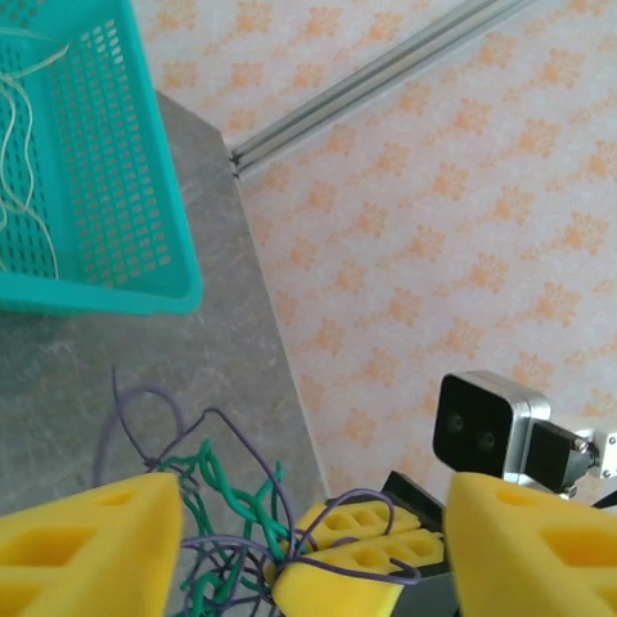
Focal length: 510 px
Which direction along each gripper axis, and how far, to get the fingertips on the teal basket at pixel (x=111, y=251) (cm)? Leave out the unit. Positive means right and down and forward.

-16.7, 6.6, 32.5

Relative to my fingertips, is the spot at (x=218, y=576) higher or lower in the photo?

lower

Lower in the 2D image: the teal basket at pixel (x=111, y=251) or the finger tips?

the finger tips

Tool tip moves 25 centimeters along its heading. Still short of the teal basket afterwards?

yep

